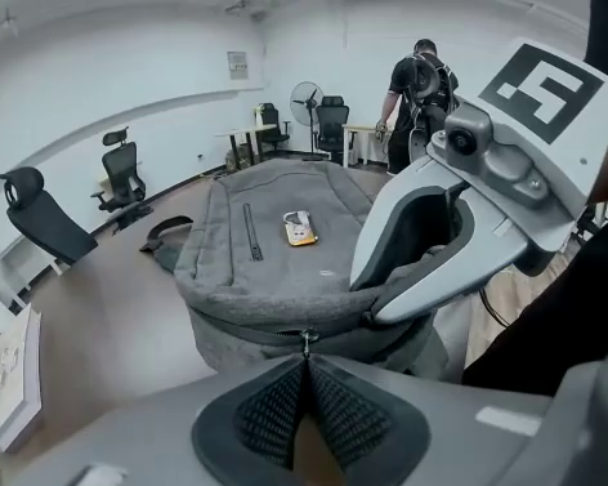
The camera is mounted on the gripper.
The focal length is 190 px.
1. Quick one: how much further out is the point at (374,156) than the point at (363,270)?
approximately 2941mm
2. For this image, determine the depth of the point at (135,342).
approximately 189mm
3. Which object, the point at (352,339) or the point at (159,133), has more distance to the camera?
the point at (159,133)
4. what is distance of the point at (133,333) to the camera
approximately 199mm
